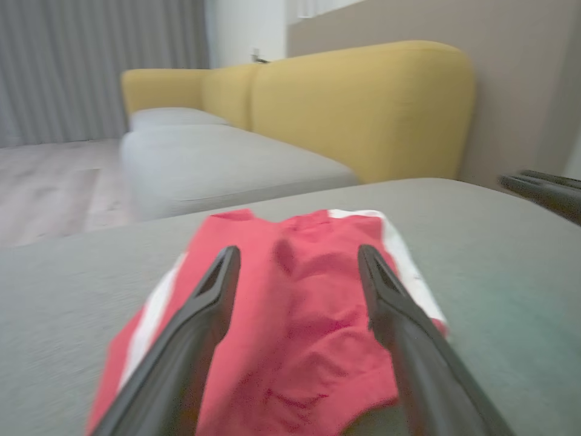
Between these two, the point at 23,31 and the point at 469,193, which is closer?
the point at 469,193

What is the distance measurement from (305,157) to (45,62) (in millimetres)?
3234

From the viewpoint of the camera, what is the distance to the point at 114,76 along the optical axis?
305.4 centimetres

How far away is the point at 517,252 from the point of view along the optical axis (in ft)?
1.181

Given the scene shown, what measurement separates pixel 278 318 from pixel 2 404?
180 millimetres

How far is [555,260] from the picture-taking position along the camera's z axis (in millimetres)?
354

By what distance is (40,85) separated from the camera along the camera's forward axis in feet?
9.188

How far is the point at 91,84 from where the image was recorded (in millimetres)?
2985

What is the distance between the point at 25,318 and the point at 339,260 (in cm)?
26.3

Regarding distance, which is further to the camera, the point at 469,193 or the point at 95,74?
the point at 95,74

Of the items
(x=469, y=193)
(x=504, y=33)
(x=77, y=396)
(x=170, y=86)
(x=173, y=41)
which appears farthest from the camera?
(x=173, y=41)

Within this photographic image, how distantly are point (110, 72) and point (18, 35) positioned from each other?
30.02 inches

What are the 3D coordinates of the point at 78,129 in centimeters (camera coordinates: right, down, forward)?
(-217.1, -90.5, 305.8)

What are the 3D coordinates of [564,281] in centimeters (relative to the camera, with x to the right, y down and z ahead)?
(31.4, 7.2, 31.8)

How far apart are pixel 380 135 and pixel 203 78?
2.257 m

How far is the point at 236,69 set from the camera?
1.866 metres

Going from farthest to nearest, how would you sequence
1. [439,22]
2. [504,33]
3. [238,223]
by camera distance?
[439,22]
[504,33]
[238,223]

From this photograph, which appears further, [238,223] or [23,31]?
[23,31]

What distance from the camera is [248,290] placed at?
0.170 metres

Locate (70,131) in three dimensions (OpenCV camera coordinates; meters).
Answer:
(-2.241, -0.886, 3.029)

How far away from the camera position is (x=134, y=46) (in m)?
3.045

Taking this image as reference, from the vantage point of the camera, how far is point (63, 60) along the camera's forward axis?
2823mm

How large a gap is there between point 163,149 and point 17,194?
4.174 feet
